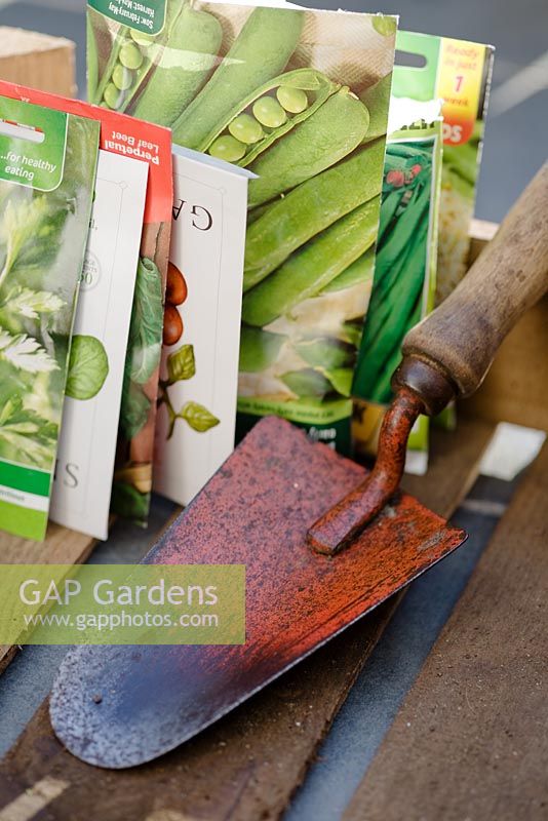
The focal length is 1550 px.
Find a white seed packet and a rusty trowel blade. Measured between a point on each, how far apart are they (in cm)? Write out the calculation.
White seed packet: pixel (99, 348), depth ≈ 51.7 cm
Rusty trowel blade: pixel (275, 598), depth ≈ 48.4 cm
Difference in the image plane ≈ 9.9 cm
Depth difference = 51.7 - 48.4 = 3.3 cm
Total distance = √(difference in the image plane² + depth difference²) = √(9.9² + 3.3²) = 10.4 cm
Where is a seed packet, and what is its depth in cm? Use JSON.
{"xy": [461, 142], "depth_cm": 55.4}
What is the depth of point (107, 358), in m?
0.517
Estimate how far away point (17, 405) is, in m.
0.522
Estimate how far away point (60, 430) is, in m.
0.525
